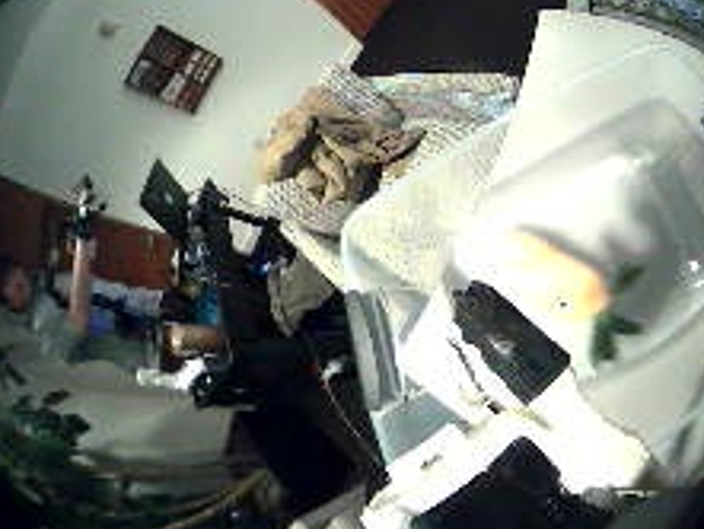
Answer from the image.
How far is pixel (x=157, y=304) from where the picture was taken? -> Depth: 0.89 m.
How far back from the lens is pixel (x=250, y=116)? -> Approximately 1.85 m.
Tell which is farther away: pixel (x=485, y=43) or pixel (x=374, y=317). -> I think pixel (x=485, y=43).
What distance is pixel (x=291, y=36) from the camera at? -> Depth: 1.59 m.
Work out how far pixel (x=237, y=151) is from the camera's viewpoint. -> The depth is 1.96 m.
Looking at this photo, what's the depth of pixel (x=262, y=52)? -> Roughly 1.56 m from the viewpoint.
